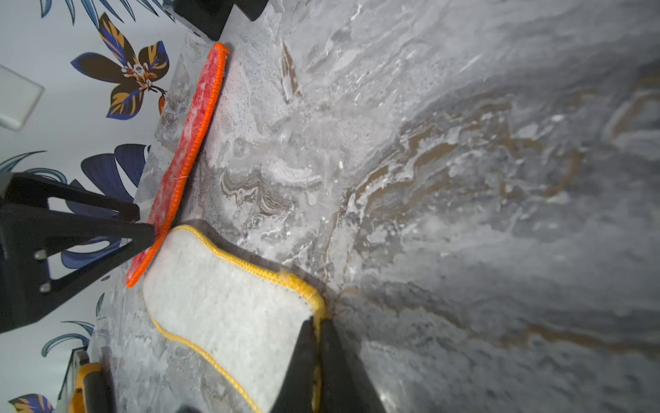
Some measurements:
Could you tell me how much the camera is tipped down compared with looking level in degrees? Approx. 52 degrees
